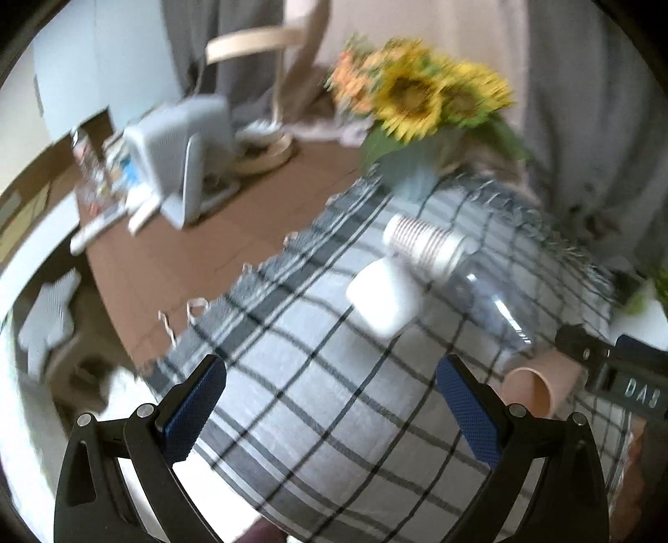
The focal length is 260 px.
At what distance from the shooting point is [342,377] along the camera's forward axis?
24.1 centimetres

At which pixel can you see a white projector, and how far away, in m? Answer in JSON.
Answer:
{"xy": [180, 142], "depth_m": 0.264}

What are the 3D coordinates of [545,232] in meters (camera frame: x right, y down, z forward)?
(0.425, -0.100, 0.367)

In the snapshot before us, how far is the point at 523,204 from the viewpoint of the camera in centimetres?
38.0

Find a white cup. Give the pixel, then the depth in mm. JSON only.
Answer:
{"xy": [384, 299], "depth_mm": 233}

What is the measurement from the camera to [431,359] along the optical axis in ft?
0.832

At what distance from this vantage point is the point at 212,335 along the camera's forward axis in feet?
0.855

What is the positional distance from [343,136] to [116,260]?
0.555m

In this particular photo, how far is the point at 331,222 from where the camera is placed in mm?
371

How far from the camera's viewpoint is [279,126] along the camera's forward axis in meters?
0.488

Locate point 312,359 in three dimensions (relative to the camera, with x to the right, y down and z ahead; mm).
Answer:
(-18, 76, 252)

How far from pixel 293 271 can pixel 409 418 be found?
0.214 metres

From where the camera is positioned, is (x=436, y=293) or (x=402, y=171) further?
(x=402, y=171)

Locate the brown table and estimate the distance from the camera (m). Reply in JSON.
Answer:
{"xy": [201, 251], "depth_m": 0.339}

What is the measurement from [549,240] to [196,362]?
0.622 metres

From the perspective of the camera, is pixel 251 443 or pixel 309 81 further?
pixel 309 81

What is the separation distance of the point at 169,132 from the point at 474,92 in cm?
38.4

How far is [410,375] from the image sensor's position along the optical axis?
24.3 cm

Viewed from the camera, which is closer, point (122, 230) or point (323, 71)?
point (122, 230)

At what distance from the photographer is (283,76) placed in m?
0.441
